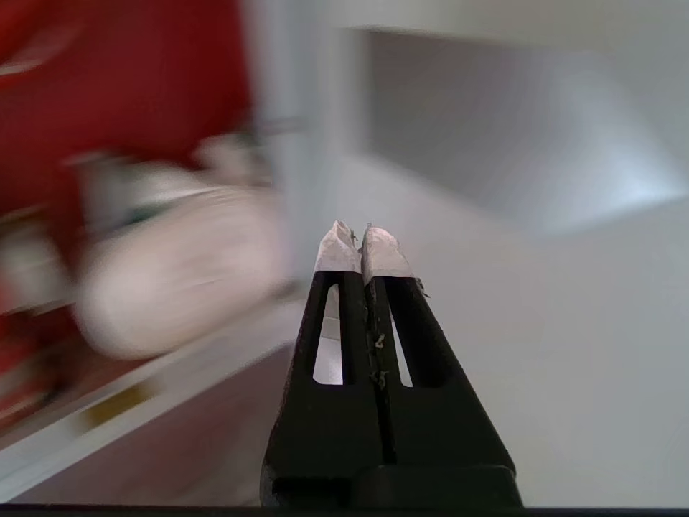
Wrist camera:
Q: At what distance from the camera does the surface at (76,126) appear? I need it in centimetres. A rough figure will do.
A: 53
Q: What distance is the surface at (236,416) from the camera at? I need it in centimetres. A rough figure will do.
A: 70
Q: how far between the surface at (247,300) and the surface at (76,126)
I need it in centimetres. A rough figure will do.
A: 31
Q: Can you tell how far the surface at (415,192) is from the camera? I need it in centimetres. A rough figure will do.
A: 43
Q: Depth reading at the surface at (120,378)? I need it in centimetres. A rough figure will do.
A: 56
